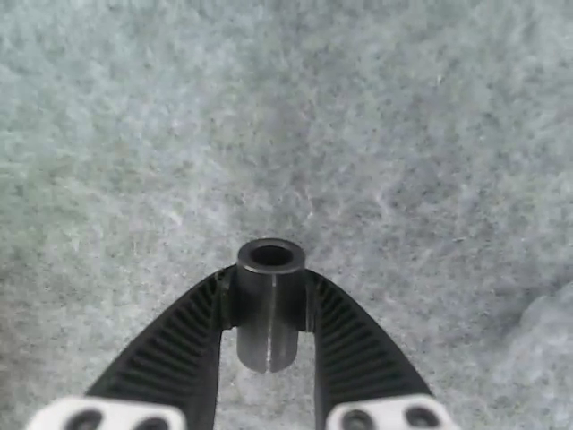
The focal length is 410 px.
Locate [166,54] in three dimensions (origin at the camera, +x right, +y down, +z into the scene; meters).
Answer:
(-0.037, -0.049, 0.128)

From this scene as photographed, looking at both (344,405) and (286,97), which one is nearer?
(344,405)

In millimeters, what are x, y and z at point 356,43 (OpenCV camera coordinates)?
(22, -51, 123)

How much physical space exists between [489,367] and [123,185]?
14.0 cm

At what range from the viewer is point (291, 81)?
0.414 feet

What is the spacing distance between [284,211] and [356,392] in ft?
0.214

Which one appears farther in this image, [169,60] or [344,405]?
[169,60]

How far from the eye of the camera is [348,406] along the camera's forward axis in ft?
0.247

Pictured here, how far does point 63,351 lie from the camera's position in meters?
0.152

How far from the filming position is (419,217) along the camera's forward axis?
13.1 centimetres

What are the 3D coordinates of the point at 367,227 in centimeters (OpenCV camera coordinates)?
(2.8, 0.5, 13.3)

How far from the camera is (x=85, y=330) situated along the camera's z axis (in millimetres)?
149

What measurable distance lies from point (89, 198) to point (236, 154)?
0.053m

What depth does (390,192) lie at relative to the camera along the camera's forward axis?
13.0cm

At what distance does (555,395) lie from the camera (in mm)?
141

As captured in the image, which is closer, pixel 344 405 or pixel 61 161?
pixel 344 405

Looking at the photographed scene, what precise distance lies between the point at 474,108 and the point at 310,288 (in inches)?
2.90

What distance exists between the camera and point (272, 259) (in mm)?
120

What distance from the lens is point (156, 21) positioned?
127 mm

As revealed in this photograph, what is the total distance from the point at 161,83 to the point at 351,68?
6.0 centimetres

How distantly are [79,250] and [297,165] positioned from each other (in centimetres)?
8.2
